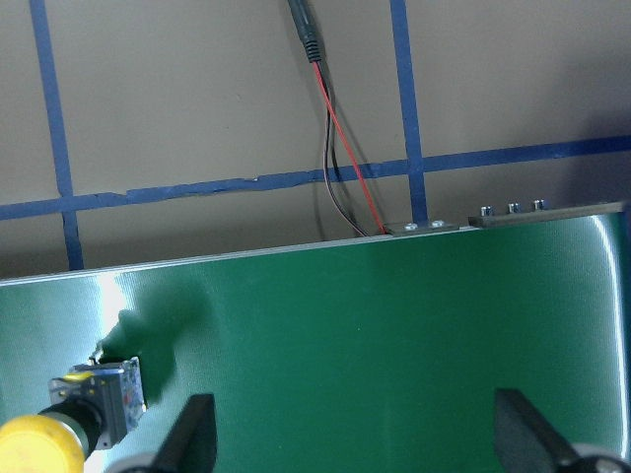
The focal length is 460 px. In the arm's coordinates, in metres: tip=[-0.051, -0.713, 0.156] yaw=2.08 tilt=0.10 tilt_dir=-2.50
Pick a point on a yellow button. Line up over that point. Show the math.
Yellow button: at (35, 442)
Where the gripper would land: (342, 343)
Error right in the image ≈ -0.133 m
Error up in the image ≈ -0.027 m
Image right, in the arm's axes = (cos(yaw), sin(yaw)) = (cos(2.08), sin(2.08)) = (-0.487, 0.873)
Image up, in the arm's axes = (-sin(yaw), cos(yaw)) = (-0.873, -0.487)
Move = error right · image right + error up · image up = -0.133 · (-0.487, 0.873) + (-0.027) · (-0.873, -0.487) = (0.088, -0.103) m
New position = tip + move = (-0.051, -0.713) + (0.088, -0.103) = (0.037, -0.816) m
Length of the move = √(0.088² + (-0.103)²) = 0.135 m
Lined up before the move (within 0.02 m)? 0.135 ≥ 0.02, so no
